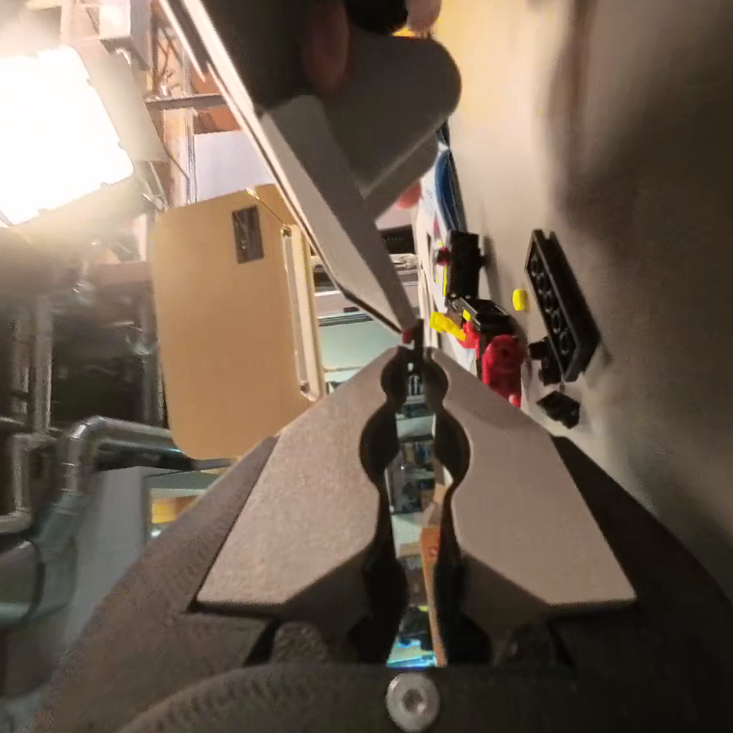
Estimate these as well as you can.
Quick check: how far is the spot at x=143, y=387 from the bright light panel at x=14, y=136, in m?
Around 3.188 metres.
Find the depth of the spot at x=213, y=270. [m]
It's roughly 0.632 metres from the lens.
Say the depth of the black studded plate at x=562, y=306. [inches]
It's roughly 4.7 inches from the lens.
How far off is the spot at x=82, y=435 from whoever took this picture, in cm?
Looks like 287.8 centimetres.
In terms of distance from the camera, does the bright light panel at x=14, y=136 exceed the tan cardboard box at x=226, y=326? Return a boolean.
True
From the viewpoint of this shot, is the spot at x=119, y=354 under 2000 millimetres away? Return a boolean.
False
